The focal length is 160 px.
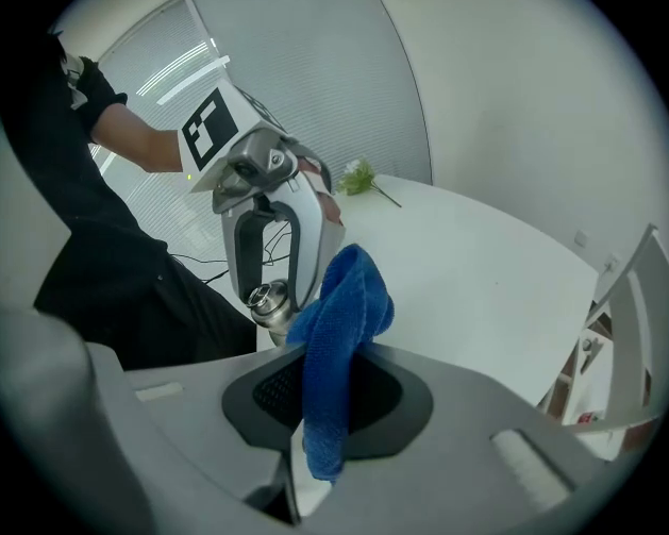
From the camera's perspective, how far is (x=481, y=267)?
0.668ft

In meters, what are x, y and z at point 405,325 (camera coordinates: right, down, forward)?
(0.096, 0.079, 0.200)

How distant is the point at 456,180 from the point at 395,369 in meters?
1.30

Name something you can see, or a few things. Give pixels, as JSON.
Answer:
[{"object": "folded blue terry cloth", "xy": [341, 307]}]

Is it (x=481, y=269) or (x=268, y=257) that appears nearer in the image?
(x=481, y=269)

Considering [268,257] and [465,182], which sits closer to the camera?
[268,257]

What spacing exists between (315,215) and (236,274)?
0.10 metres

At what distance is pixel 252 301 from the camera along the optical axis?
13.6cm

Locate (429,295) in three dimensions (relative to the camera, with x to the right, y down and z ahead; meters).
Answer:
(0.140, 0.041, 0.216)

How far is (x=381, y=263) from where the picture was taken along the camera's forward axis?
0.963ft

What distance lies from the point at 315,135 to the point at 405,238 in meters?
0.79

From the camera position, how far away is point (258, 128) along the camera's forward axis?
0.09m

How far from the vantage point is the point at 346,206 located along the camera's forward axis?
0.52 m

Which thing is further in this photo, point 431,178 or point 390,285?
point 431,178

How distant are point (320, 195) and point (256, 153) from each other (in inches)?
2.17

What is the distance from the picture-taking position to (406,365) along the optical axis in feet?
0.22

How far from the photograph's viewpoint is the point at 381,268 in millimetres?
285

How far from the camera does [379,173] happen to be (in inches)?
35.46
